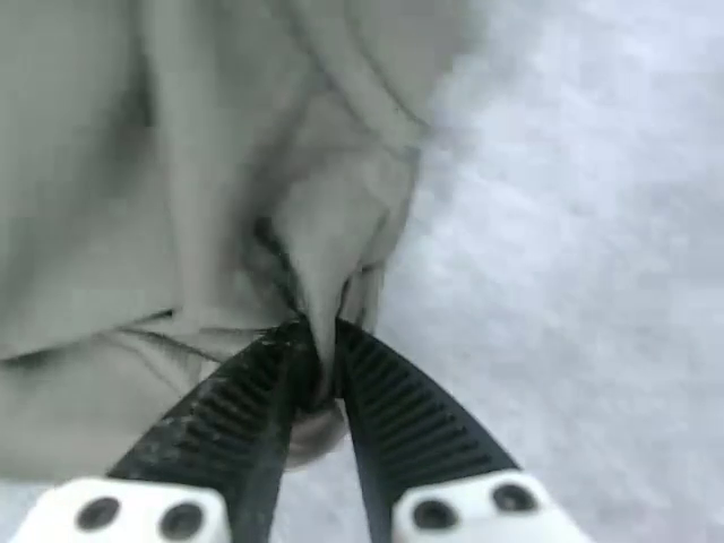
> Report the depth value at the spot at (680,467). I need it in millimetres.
165 millimetres
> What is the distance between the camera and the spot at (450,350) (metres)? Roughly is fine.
0.15 metres
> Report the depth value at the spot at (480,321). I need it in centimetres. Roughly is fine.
14 centimetres
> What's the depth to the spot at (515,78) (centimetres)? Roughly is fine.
12 centimetres
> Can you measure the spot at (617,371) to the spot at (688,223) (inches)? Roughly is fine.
2 inches
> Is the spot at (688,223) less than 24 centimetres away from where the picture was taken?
yep
